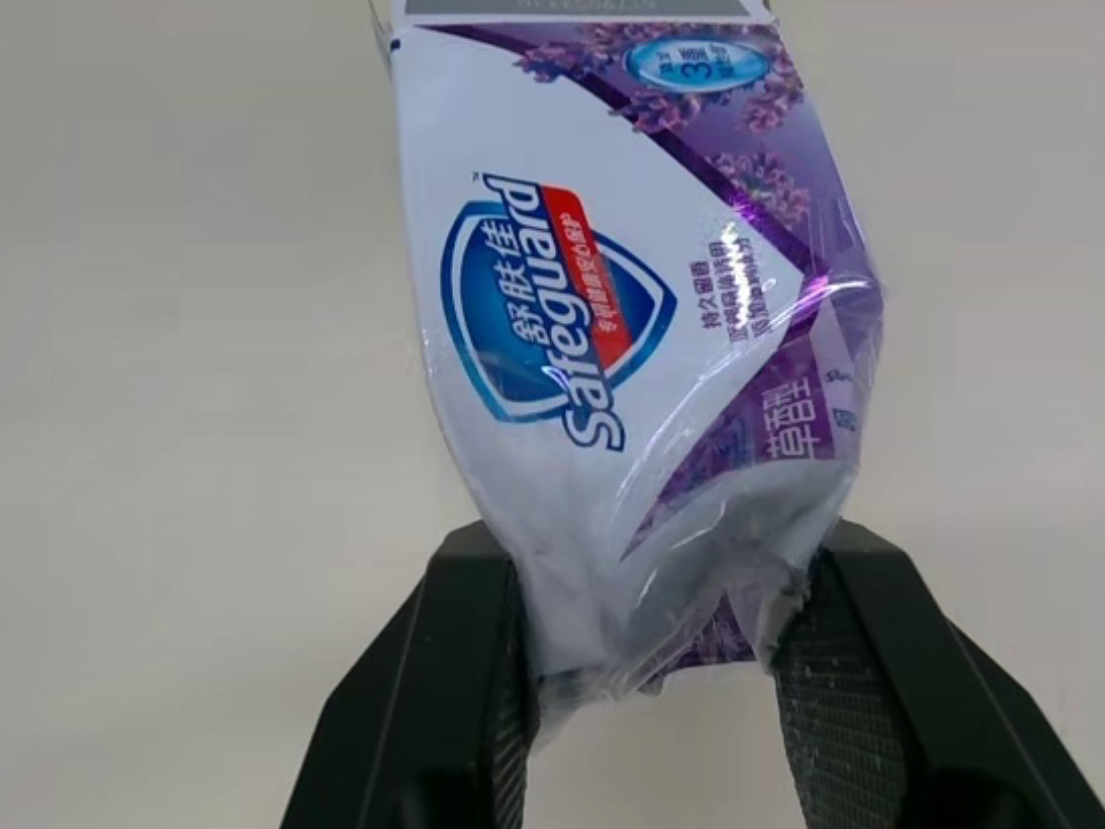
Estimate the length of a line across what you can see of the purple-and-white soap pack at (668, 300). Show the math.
Actual span ≈ 5.2 cm
Endpoints: (426, 366), (865, 248)
Apparent span = √((865 - 426)² + (366 - 248)²) = 455 px
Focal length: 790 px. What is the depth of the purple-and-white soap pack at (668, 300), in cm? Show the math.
Distance from the camera = focal length · actual span / apparent span = 790 · 5.2 / 455 = 9.0 cm
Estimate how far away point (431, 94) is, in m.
0.097
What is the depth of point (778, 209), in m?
0.093
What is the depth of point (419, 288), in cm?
8.6
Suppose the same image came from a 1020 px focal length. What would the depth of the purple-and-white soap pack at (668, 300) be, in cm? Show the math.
Distance from the camera = focal length · actual span / apparent span = 1020 · 5.2 / 455 = 11.7 cm
